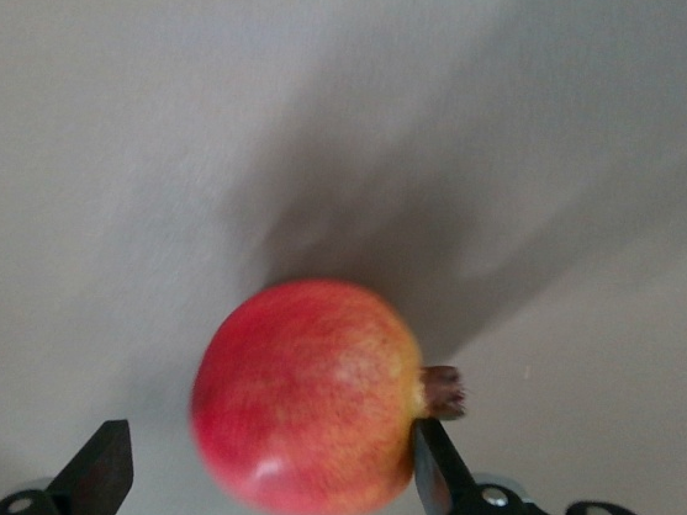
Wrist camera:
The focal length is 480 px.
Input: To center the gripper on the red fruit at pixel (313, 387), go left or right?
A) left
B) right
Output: B
